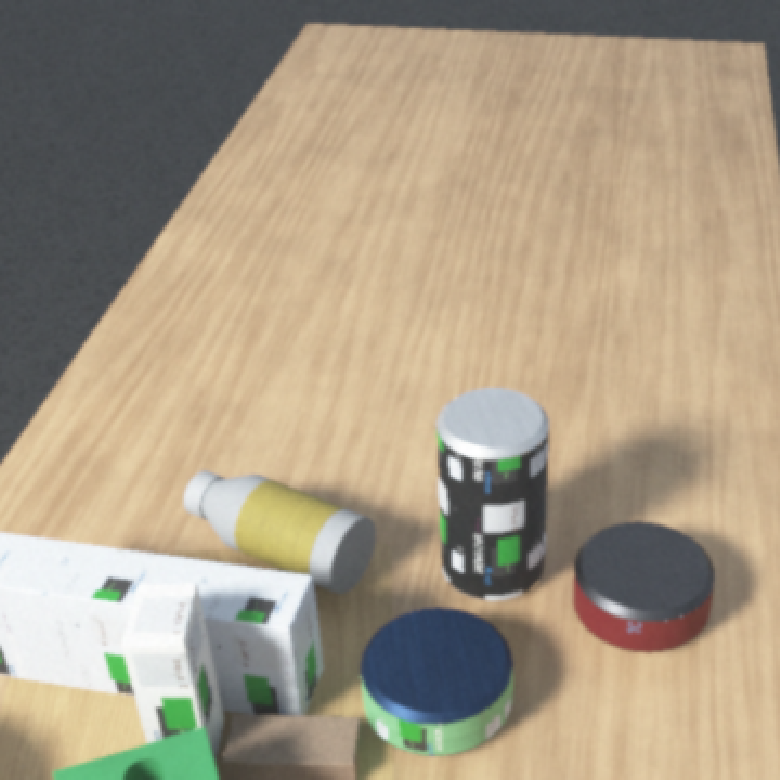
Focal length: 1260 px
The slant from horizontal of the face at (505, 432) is 0 degrees.
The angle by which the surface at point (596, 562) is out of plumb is 90 degrees.
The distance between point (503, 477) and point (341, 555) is 11.9 cm.
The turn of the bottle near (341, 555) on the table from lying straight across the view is 33 degrees.
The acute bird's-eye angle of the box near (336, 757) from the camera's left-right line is 5 degrees.
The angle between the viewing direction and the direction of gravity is 54 degrees.
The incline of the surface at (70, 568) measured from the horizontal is 0 degrees.
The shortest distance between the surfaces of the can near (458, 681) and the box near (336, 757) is 0.6 cm.
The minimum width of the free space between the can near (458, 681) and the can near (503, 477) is 3.6 cm.
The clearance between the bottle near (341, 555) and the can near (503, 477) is 4.1 cm.
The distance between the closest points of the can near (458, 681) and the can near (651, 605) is 5.9 cm.
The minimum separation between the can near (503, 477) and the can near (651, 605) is 2.2 cm.
